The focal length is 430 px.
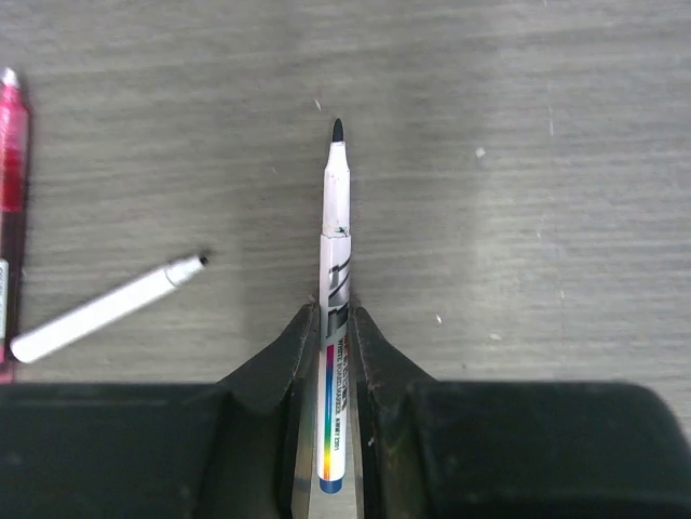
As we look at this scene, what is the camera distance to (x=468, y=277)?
0.145 m

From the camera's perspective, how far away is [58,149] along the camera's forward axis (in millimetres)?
140

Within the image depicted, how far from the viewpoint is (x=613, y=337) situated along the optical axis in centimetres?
14.9

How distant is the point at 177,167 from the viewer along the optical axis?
0.459 ft

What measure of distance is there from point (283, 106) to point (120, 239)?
0.073 metres

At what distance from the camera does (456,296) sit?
14.7 cm

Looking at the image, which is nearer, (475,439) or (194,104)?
(475,439)

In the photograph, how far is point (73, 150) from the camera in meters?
0.140

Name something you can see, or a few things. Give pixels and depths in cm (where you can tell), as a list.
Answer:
- white pen (336, 243): 13.9 cm
- pink pen (9, 205)

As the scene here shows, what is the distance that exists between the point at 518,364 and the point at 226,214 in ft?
0.382

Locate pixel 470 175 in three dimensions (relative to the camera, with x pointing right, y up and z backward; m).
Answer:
(0.042, 0.029, -0.136)

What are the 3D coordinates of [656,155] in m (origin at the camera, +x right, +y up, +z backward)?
(0.100, 0.034, -0.132)

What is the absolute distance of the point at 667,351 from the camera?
149mm

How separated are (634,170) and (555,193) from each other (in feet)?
0.082

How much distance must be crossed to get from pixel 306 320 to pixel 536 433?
9.7cm

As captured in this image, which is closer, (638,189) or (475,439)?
(475,439)

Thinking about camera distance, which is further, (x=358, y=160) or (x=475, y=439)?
(x=358, y=160)

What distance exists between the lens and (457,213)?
140mm
